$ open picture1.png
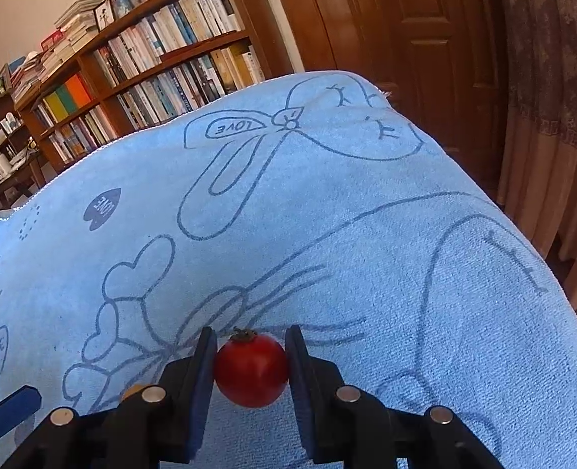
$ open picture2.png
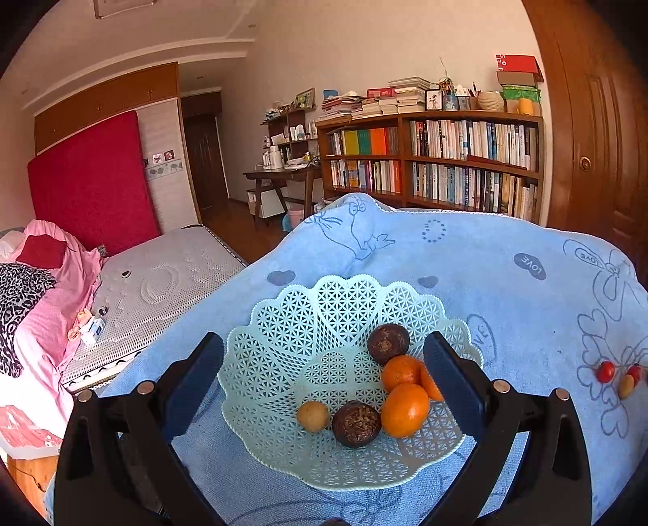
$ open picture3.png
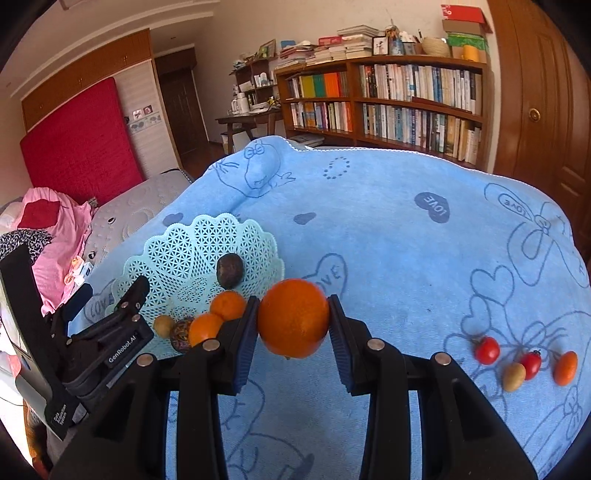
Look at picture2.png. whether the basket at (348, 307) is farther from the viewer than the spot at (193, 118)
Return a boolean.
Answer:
False
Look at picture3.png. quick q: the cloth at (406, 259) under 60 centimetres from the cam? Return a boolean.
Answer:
True
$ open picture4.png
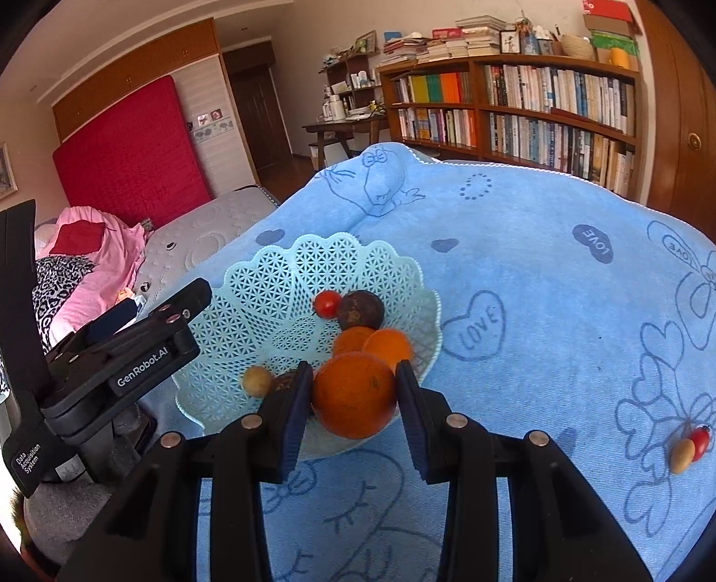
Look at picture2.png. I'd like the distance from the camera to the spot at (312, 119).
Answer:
Roughly 219.6 centimetres.
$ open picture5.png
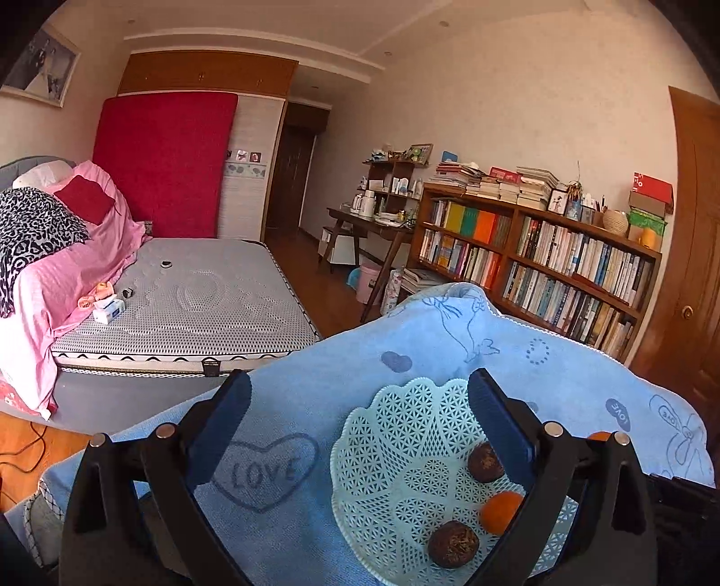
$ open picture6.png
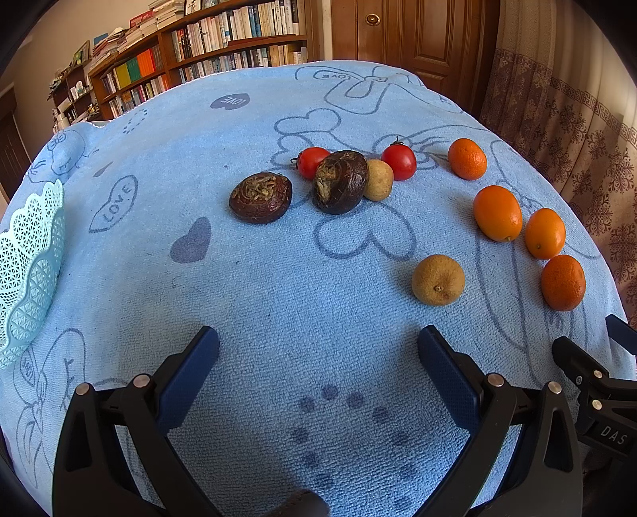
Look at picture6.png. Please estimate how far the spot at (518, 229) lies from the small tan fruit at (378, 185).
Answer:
About 10.5 centimetres, straight-line.
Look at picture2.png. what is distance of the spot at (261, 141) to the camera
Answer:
About 320.2 centimetres.
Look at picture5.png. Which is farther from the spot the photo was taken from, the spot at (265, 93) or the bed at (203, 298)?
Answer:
My answer is the spot at (265, 93).
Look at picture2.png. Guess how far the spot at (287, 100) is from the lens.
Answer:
Somewhere near 237.1 centimetres.
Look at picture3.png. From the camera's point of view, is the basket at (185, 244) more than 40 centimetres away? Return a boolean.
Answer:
False
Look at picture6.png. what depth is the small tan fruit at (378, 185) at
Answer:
14.8 centimetres, roughly.
